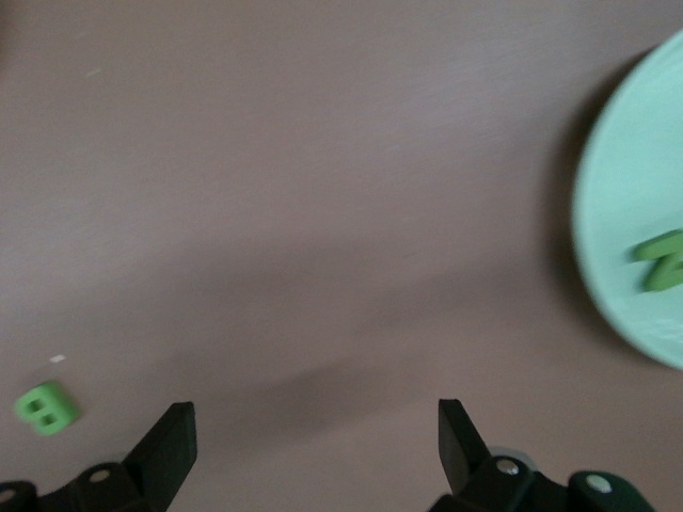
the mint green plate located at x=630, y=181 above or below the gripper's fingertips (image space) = Above
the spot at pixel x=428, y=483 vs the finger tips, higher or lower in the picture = Lower
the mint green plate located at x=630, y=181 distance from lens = 23.4 centimeters
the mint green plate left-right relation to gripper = Right
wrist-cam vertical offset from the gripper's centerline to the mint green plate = 9.4 centimeters up
